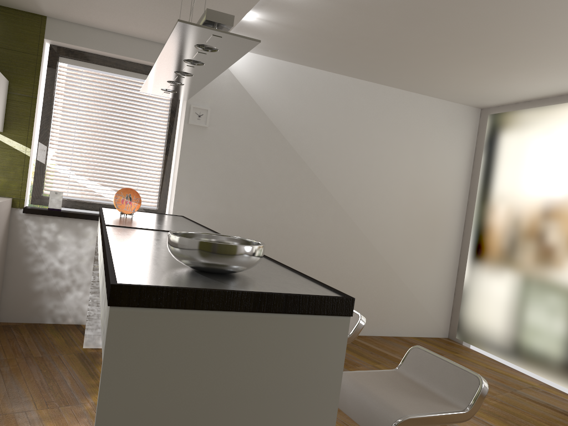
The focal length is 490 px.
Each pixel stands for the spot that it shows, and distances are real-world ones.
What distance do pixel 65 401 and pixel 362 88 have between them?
3981 millimetres

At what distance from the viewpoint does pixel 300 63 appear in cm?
492

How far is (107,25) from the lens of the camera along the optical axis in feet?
13.9

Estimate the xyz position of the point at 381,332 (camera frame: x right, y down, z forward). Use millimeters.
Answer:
(1104, 1348, 5549)

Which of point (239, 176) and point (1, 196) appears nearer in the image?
point (1, 196)

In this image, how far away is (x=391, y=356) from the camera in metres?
4.82

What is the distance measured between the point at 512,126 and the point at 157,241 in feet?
14.8

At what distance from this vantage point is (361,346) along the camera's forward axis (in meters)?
5.01

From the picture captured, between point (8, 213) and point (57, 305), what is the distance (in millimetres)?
936

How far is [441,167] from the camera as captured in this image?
5.67 meters

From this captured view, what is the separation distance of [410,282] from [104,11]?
4116mm

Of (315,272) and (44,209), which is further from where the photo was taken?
(315,272)

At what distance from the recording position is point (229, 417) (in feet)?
4.25

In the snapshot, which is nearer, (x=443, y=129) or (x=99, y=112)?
(x=99, y=112)

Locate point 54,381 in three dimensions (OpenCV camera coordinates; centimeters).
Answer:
(-151, 111, 323)

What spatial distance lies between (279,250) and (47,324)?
2.24 metres

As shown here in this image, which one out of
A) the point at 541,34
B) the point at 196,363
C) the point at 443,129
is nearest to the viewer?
the point at 196,363

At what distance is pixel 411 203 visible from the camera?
556cm

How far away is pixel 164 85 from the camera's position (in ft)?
10.0

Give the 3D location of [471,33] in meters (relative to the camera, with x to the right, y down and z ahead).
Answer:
(1.35, -1.30, 3.54)

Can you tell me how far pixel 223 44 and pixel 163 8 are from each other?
6.32 feet

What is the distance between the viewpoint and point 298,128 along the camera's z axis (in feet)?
16.4

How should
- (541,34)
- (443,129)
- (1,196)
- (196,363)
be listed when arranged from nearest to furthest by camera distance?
1. (196,363)
2. (541,34)
3. (1,196)
4. (443,129)
